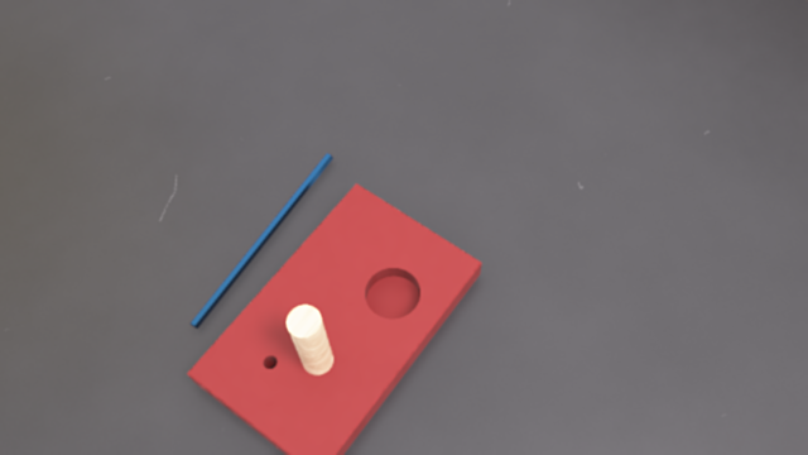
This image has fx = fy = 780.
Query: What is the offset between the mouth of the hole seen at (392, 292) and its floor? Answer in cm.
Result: 0.7
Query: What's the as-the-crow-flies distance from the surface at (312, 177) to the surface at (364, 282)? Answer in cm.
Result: 5.2
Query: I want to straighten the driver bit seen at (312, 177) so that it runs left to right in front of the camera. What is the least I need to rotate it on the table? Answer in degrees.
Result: 58
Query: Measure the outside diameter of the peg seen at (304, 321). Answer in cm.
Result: 1.0
